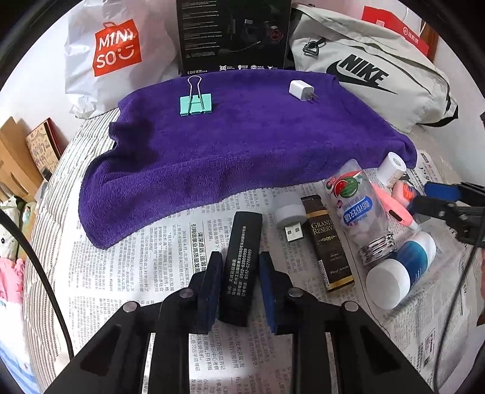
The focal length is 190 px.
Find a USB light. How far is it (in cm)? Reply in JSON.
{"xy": [290, 217], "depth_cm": 12.3}
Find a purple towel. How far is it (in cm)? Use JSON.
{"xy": [242, 145], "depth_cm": 17.9}
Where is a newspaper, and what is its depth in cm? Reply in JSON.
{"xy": [169, 242], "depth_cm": 13.2}
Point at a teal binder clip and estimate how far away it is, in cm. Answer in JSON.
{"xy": [195, 101], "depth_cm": 20.5}
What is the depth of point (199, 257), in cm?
12.7
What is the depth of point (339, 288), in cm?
11.2
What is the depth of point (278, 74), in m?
0.24
